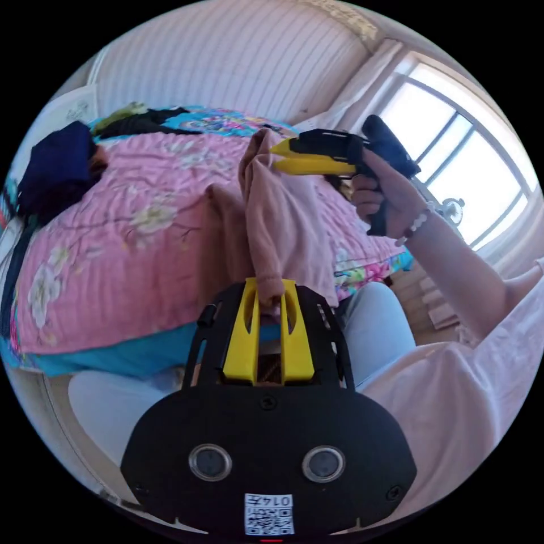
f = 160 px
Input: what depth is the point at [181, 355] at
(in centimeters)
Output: Roughly 21.1 centimetres from the viewpoint.
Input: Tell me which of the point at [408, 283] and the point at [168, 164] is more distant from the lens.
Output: That's the point at [408, 283].
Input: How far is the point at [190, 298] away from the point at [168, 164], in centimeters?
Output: Roughly 43.7 centimetres in a straight line.
